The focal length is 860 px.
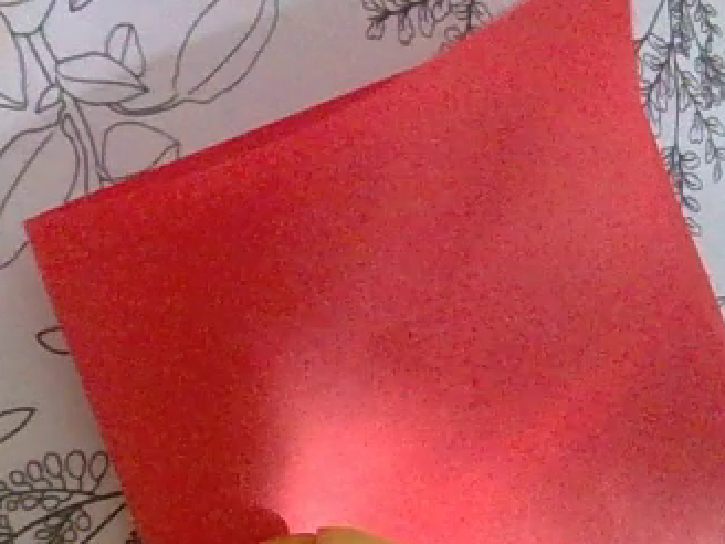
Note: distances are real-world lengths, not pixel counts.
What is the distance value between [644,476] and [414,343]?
0.148ft

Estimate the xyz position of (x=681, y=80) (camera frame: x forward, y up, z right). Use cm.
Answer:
(14.4, 3.1, 5.2)

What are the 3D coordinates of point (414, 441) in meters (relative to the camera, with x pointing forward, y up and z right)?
(0.107, -0.021, 0.006)

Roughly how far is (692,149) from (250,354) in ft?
0.286

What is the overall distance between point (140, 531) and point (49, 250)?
0.030m

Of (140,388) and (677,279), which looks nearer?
(140,388)

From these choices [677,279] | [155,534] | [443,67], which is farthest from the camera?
[677,279]

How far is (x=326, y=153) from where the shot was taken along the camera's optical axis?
10.4 centimetres

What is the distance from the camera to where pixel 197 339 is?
92 mm

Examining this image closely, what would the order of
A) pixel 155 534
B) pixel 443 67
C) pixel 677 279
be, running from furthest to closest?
pixel 677 279
pixel 443 67
pixel 155 534

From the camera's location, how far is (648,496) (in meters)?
0.129

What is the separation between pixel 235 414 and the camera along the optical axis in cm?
9.4

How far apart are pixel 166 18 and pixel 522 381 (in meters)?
0.065

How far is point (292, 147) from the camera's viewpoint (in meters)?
0.101

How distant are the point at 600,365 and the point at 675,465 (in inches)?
0.83

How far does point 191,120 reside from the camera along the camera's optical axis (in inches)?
3.76

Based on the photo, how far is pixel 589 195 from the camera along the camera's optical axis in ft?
0.417

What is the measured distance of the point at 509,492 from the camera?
0.115 metres

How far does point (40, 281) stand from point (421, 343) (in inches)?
1.86

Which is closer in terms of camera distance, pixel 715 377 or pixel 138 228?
pixel 138 228

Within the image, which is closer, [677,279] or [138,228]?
[138,228]

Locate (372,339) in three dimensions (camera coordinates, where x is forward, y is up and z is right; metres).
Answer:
(0.105, -0.008, 0.001)

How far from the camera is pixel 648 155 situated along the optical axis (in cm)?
13.6
